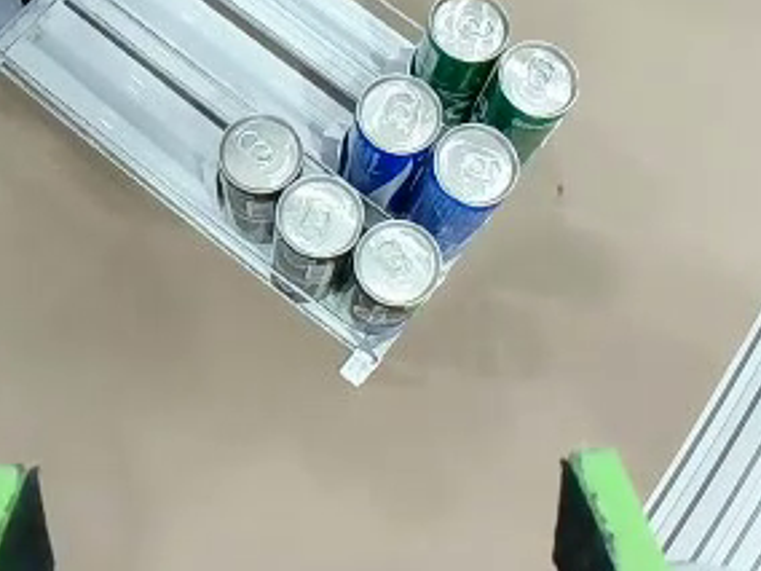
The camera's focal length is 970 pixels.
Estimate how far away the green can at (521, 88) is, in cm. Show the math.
Real span ≈ 4.9 cm
Opposite edges: (497, 70), (561, 119)
Apparent span = √((561 − 497)² + (119 − 70)²) = 81 px
Depth = focal length × real span ÷ apparent span = 970 × 4.9 ÷ 81 = 58.7 cm
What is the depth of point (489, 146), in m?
0.56
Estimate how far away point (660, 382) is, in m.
0.67
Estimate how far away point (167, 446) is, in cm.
63.6
